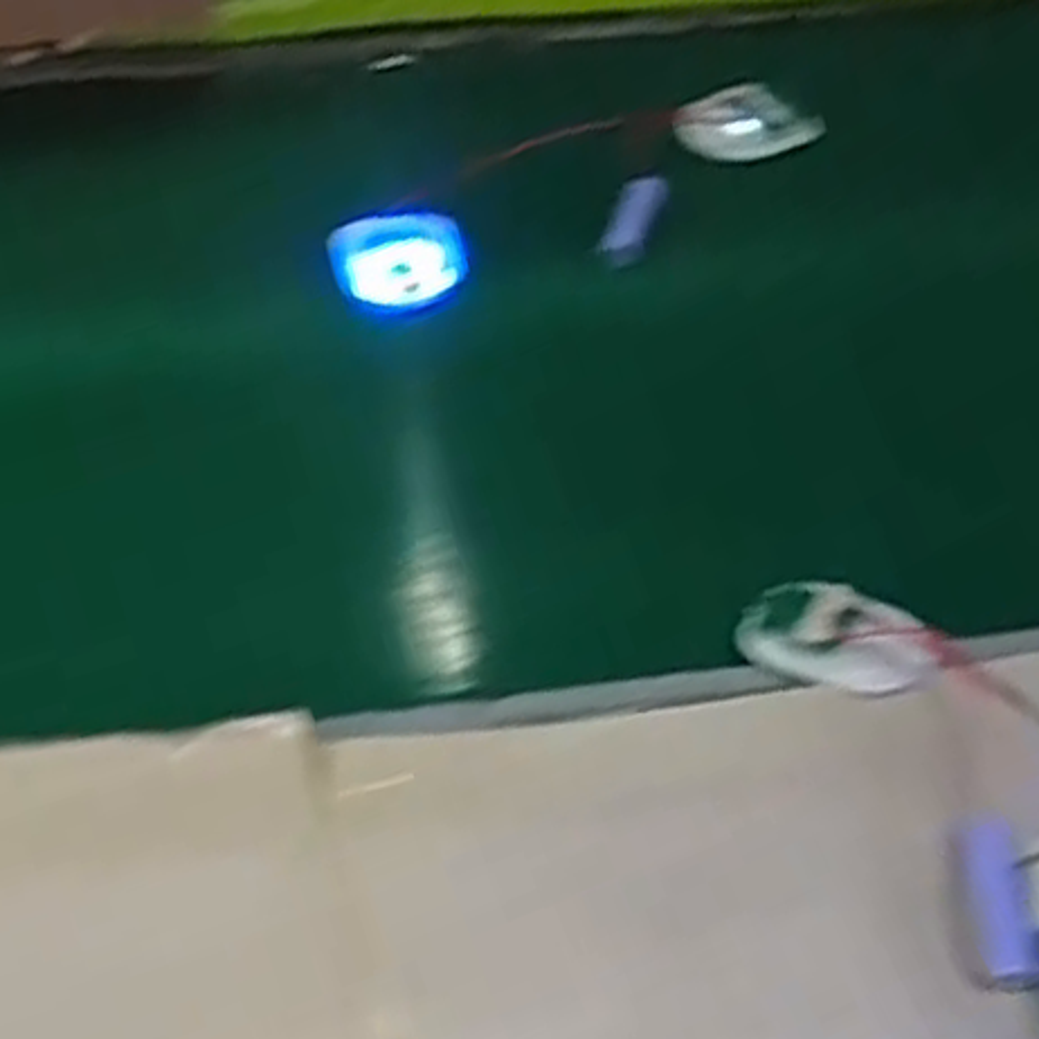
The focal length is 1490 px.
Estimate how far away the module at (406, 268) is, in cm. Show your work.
Endpoints: (329, 261), (468, 261)
Real size: about 6.0 cm
Size in pixels = 468 - 329 = 139 px
Depth = focal length * real size / size in pixels = 1490 * 6.0 / 139 = 64.3 cm
